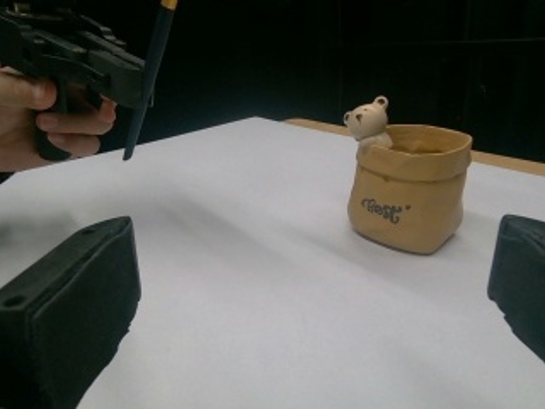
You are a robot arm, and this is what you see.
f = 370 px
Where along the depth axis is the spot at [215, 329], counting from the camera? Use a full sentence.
The range from the camera to the spot at [215, 329] is 0.216 m.

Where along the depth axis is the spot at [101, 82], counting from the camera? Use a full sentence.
The range from the camera to the spot at [101, 82] is 0.224 m.

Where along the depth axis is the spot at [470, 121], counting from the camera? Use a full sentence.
The range from the camera to the spot at [470, 121] is 1.553 m.

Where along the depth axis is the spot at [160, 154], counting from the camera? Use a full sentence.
The range from the camera to the spot at [160, 154] is 0.566 m.

